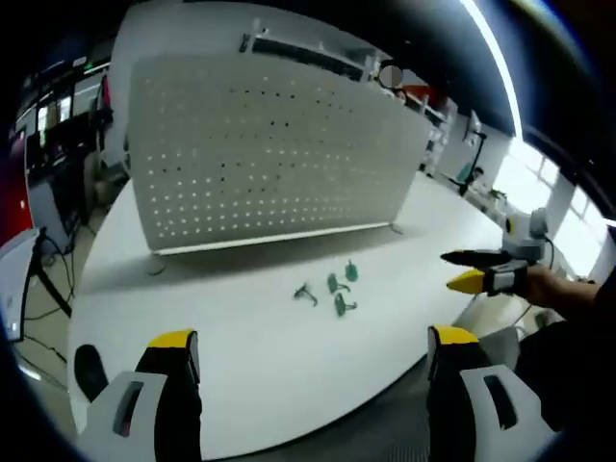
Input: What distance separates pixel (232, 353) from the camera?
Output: 24.0 cm
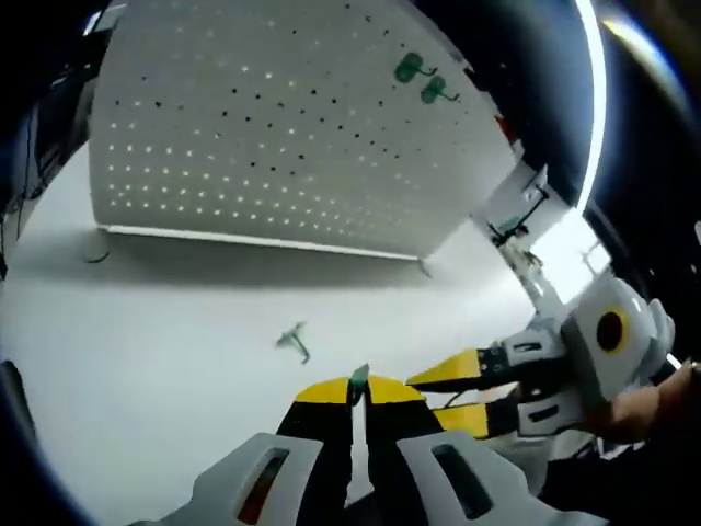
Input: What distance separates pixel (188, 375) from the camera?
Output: 17.0 cm
